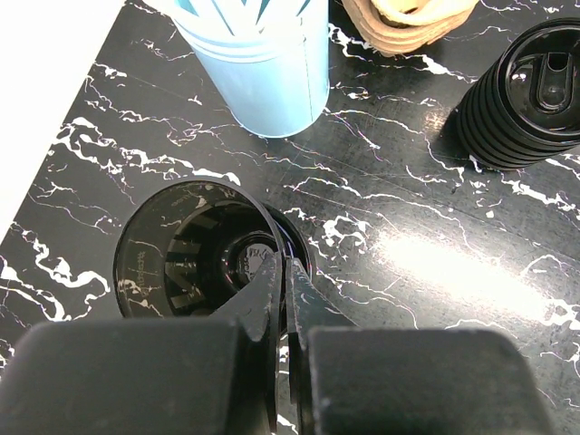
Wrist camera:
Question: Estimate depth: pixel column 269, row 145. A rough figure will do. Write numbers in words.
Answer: Thirty-six centimetres.

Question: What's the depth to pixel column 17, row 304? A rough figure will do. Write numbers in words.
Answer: Thirty-six centimetres.

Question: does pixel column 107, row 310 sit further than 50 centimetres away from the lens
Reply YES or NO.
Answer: NO.

